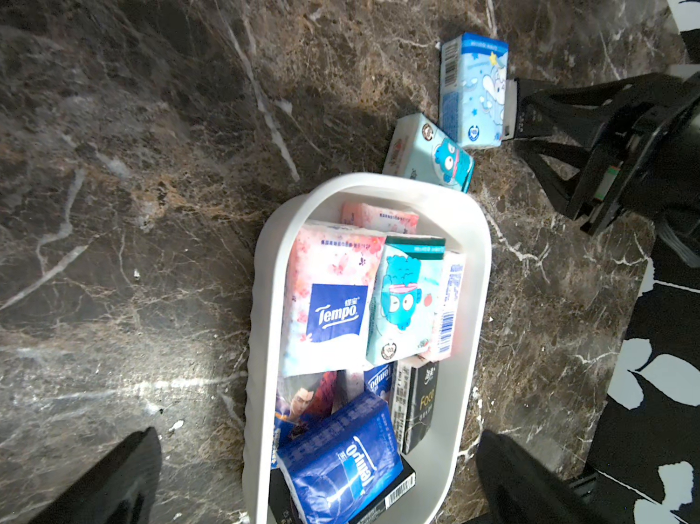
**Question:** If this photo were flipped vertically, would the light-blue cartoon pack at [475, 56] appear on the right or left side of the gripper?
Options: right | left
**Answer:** right

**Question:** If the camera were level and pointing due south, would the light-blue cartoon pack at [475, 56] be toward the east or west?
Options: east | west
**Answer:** west

